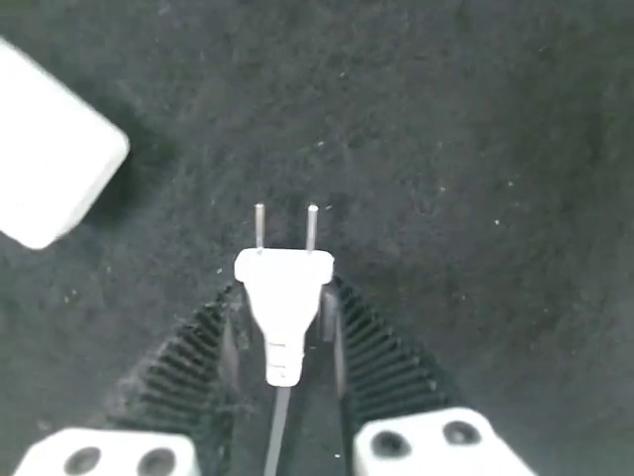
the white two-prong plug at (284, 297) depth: 0.117 m
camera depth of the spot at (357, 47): 0.116 m
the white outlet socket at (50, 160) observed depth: 0.101 m
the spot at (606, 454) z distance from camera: 0.177 m
